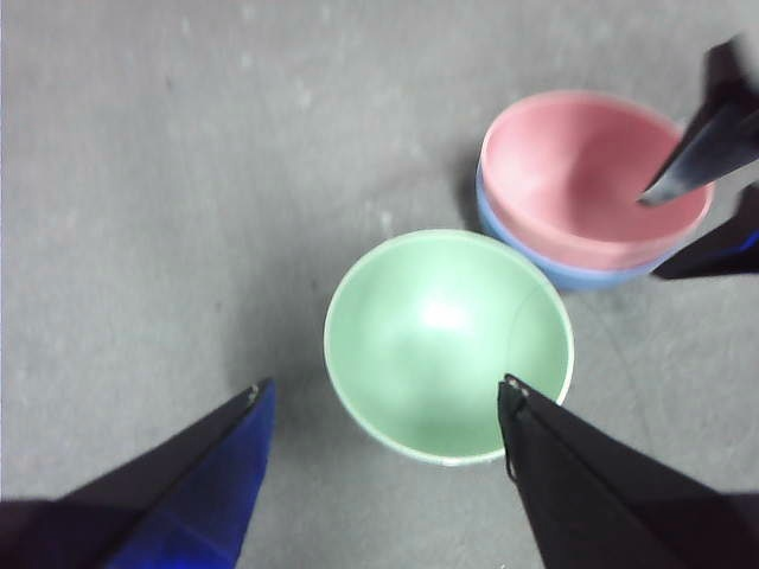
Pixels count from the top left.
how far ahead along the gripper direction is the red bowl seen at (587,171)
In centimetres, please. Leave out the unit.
32.9
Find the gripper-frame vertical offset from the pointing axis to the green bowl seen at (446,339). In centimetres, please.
down 10.1
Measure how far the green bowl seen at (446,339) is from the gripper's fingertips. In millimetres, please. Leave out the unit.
258
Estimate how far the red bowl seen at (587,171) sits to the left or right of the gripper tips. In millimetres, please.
right 162
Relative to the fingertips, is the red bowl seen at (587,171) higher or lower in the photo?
higher
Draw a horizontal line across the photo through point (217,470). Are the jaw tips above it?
yes
